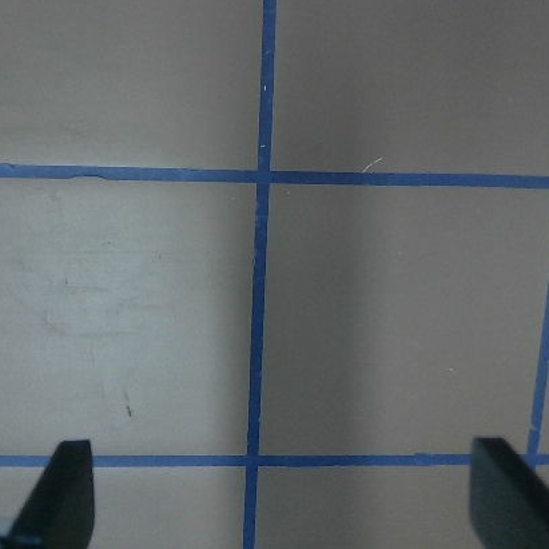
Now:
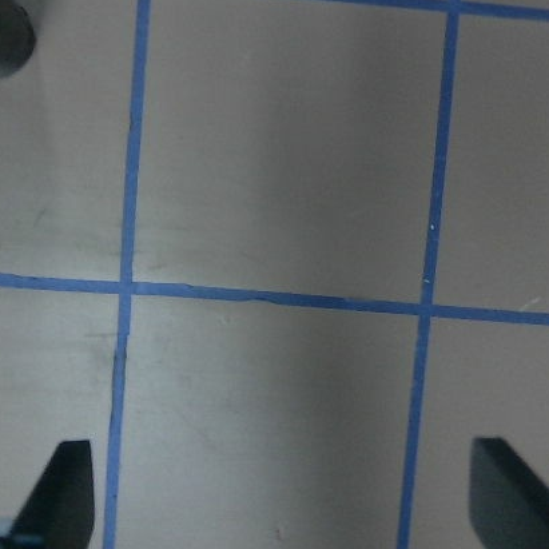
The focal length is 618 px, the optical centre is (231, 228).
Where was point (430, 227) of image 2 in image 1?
[263, 89]
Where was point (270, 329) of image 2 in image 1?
[102, 206]
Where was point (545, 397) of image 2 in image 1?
[392, 260]
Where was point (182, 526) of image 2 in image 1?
[32, 410]
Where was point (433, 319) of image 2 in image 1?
[272, 186]
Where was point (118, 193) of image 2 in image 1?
out of view
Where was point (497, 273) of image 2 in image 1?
[336, 134]
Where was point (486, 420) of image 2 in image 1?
[333, 287]
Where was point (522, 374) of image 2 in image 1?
[368, 238]
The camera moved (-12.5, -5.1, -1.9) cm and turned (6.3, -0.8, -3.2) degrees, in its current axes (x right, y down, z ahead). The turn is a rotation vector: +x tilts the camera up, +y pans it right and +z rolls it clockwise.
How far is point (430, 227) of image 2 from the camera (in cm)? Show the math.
Match in image 1: (263, 89)
Lens distortion: small
With the camera's turn undone = (263, 89) rotated by (-6.3, 0.8, 3.2) degrees = (277, 161)
Shift in x = 277 - 430 = -153 px
Pixels from centre = 277 - 231 = 46 px
Depth = (focal length · move right - pixels from centre · move ahead) / shift = (618 · (-12.5) - 46 · (-1.9)) / (-153) = (-7725 - (-87.4)) / (-153) = -7637.6 / (-153) = 49.9 cm
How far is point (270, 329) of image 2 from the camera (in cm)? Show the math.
Match in image 1: (102, 206)
Lens distortion: small
With the camera's turn undone = (102, 206) rotated by (-6.3, 0.8, 3.2) degrees = (110, 267)
Shift in x = 110 - 270 = -160 px
Pixels from centre = 110 - 231 = -121 px
Depth = (focal length · move right - pixels from centre · move ahead) / shift = (618 · (-12.5) - (-121) · (-1.9)) / (-160) = (-7725 - 229.9) / (-160) = -7954.9 / (-160) = 49.7 cm
